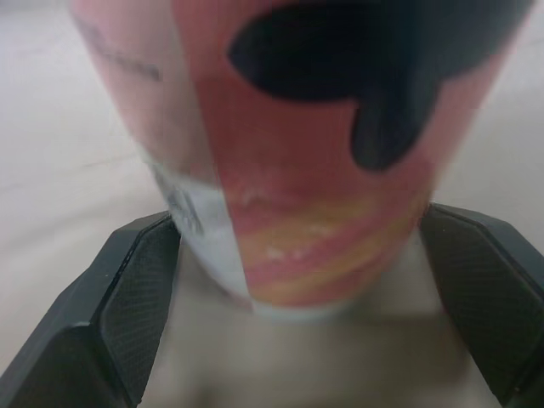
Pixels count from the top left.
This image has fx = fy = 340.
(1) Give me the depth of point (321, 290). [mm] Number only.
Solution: 77
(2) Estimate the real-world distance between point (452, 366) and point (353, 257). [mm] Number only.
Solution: 41
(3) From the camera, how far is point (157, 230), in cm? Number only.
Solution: 7.7
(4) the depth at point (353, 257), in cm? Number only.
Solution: 7.2
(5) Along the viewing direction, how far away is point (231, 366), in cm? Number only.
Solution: 8.4
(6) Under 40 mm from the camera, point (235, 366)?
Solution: No
